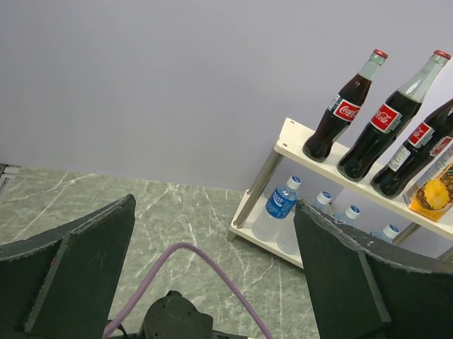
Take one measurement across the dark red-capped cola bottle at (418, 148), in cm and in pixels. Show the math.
True size ~ 6.3 cm
Edge pixels: (408, 138), (431, 161)
Size in the image = sqrt((431 - 408)**2 + (161 - 138)**2) = 33 px
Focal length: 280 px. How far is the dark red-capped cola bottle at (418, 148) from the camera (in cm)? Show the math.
Depth = focal length * true size / size in the image = 280 * 6.3 / 33 = 53.5 cm
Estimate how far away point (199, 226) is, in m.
0.82
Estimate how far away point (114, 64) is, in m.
0.66
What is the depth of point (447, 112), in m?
0.51
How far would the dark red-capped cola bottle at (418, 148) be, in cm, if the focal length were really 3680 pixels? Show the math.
Depth = focal length * true size / size in the image = 3680 * 6.3 / 33 = 702.5 cm
